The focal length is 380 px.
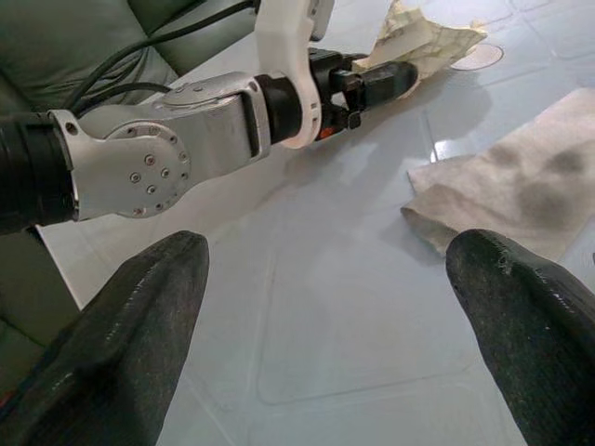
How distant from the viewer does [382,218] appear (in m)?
0.239

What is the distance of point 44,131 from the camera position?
0.583 feet

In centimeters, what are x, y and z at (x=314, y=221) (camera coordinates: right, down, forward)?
(1.0, 0.3, 25.7)

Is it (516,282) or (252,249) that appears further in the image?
(252,249)

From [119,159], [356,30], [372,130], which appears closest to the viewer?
[119,159]

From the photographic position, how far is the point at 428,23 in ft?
0.919

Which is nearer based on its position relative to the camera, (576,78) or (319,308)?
(319,308)

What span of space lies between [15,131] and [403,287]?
0.201 m

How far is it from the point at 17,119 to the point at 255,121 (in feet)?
0.393

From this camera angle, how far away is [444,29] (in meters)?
0.282

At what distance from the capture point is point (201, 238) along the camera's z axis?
0.096m

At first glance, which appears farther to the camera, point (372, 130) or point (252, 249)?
point (372, 130)

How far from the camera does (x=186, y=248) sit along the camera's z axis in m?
0.085

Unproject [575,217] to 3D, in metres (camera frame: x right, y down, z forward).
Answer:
(0.143, 0.000, 0.196)

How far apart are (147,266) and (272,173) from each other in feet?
0.787

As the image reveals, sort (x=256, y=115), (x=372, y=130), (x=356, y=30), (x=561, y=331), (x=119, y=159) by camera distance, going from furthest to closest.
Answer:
(x=356, y=30) > (x=372, y=130) > (x=256, y=115) > (x=119, y=159) > (x=561, y=331)

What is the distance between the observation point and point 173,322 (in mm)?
75

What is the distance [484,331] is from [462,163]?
0.623ft

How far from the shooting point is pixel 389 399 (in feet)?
0.541

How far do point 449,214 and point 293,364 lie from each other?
12.4 cm

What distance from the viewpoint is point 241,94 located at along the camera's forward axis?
0.742 ft

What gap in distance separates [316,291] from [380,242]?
1.90 inches

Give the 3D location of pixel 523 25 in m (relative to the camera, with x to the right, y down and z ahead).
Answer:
(0.209, -0.179, 0.354)
